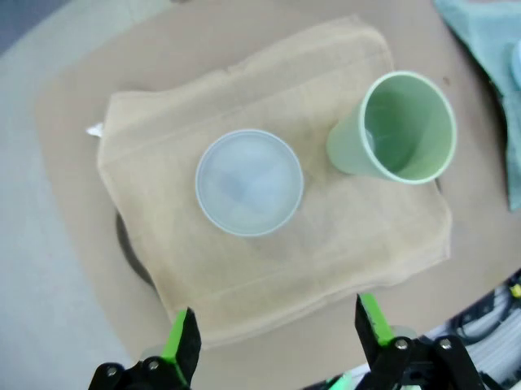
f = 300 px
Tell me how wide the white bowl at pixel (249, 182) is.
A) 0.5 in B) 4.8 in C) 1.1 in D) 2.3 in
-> B
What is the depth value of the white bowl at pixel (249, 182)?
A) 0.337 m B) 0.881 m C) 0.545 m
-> A
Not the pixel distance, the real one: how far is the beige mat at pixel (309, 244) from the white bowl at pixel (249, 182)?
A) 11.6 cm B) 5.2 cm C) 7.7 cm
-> A
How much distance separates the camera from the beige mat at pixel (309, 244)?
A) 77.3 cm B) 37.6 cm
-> B
